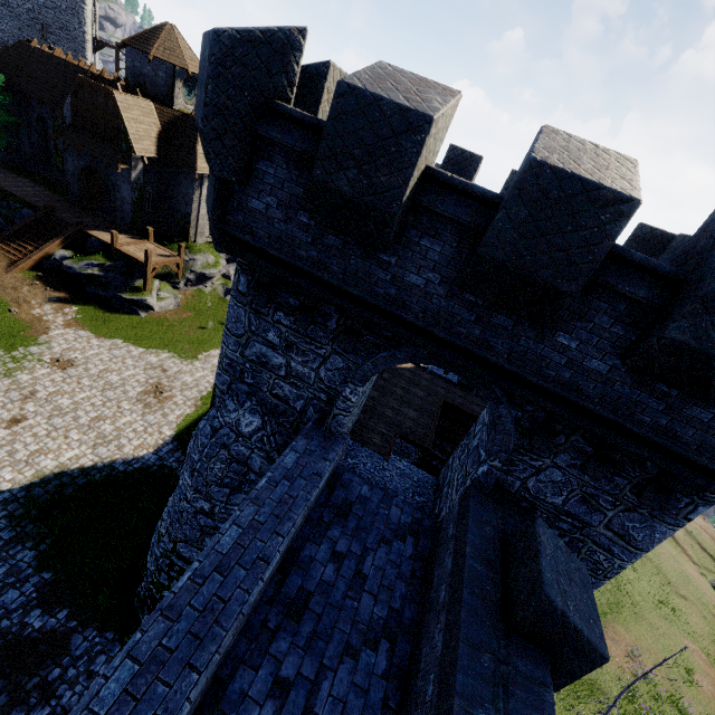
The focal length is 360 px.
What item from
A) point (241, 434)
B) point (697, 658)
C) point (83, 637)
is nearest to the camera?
point (241, 434)

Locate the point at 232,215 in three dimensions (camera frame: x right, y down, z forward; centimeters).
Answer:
(-219, -251, 630)

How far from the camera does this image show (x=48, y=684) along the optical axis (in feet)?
35.7

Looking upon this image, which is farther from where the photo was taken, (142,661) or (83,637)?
(83,637)

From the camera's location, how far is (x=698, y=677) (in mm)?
23828

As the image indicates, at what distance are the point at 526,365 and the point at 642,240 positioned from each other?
1122 cm

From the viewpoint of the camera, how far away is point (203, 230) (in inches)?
1208

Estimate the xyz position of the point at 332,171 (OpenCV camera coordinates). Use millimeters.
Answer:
(-348, -2577, 4953)

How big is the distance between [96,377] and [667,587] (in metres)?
48.7

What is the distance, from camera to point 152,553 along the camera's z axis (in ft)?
36.0

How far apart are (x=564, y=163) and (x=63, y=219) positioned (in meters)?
33.1

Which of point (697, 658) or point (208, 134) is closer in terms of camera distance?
point (208, 134)

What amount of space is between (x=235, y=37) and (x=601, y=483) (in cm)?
915

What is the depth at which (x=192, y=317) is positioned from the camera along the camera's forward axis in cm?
2842

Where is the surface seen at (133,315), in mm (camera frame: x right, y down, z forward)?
(-16154, -3021, 25781)

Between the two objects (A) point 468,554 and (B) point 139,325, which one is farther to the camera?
(B) point 139,325

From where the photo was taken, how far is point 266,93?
210 inches

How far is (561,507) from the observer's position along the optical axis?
697cm

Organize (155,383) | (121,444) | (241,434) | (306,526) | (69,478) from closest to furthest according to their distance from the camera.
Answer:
1. (306,526)
2. (241,434)
3. (69,478)
4. (121,444)
5. (155,383)

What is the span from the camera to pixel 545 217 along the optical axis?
4.34m

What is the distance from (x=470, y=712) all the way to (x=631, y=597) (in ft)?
113

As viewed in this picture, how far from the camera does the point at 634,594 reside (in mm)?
28328

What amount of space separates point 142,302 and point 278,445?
22.6 metres
